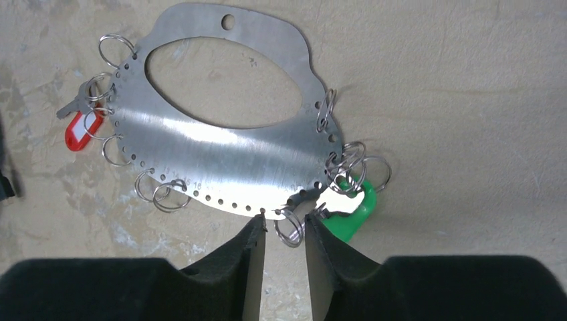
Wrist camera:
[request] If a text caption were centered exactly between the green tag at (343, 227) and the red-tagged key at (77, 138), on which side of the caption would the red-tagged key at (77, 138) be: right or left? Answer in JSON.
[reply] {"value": "left"}
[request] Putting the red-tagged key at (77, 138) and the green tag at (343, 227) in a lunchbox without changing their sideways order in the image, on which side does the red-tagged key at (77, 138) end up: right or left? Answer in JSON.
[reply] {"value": "left"}
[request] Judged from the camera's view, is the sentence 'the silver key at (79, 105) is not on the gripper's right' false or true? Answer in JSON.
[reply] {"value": "true"}
